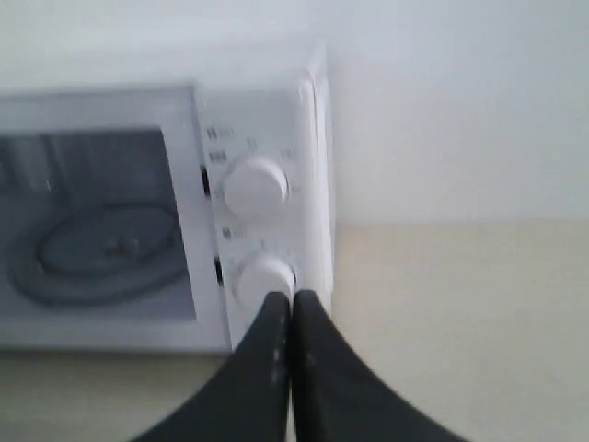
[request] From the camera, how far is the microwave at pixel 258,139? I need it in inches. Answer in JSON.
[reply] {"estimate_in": 12.8}
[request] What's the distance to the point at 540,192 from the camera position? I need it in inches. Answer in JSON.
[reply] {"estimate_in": 25.8}
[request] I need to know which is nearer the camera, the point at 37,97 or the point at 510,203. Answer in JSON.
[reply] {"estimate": "point at 37,97"}
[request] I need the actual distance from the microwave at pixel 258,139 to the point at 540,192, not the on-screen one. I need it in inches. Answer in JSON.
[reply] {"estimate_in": 19.9}
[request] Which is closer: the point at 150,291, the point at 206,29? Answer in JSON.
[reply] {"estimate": "point at 150,291"}
